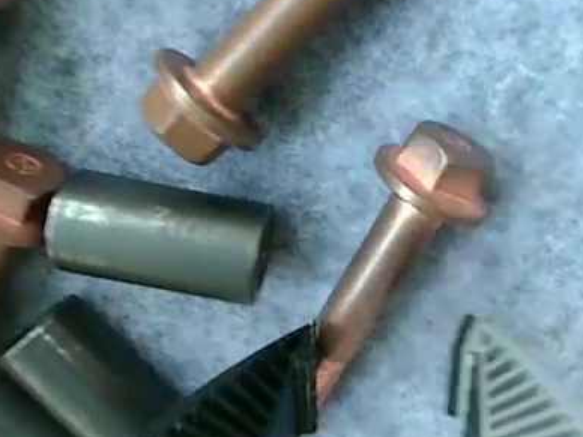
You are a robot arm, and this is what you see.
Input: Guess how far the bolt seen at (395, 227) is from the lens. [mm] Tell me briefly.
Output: Depth: 106 mm.
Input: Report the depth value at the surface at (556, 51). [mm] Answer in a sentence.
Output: The surface at (556, 51) sits about 103 mm away.
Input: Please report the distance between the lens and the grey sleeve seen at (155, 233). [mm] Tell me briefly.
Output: Depth: 108 mm.
